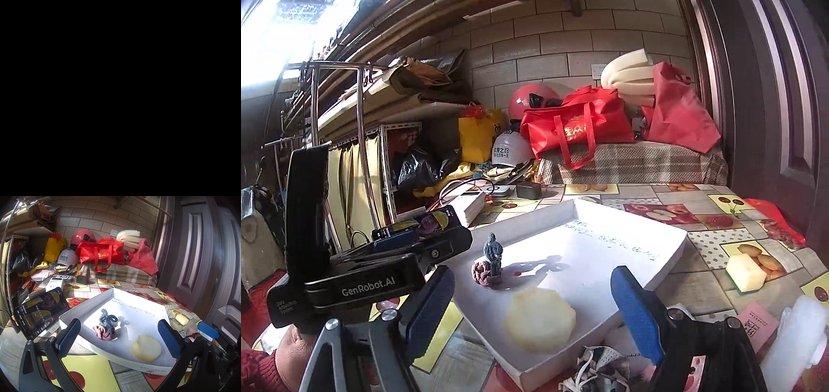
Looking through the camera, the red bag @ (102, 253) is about 67.0 centimeters away.
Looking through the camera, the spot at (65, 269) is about 65.7 centimeters away.
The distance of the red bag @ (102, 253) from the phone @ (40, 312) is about 63.7 centimeters.
